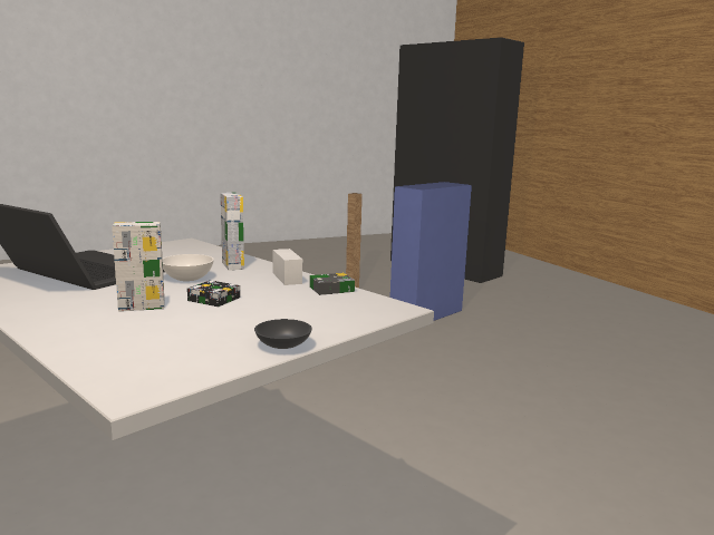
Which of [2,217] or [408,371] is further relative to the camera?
[408,371]

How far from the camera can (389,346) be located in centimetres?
274.4

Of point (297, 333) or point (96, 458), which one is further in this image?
point (96, 458)

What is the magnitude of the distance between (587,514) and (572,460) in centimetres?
26.5

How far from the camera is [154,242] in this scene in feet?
3.833

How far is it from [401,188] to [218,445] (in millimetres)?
1538

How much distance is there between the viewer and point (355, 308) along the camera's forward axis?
4.094ft

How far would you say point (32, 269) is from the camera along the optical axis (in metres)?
1.424

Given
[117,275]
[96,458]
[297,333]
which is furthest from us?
[96,458]

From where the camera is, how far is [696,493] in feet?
5.620

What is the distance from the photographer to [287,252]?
4.796 feet

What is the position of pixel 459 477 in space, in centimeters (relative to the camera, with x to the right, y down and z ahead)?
(30.1, 61.9, 175.3)

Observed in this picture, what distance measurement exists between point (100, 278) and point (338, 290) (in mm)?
547

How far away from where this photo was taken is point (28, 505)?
5.165ft

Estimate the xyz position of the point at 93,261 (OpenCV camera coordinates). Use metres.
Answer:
(-0.672, -0.016, 1.517)

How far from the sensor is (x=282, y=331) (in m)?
1.072

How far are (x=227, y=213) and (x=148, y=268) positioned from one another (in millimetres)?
341
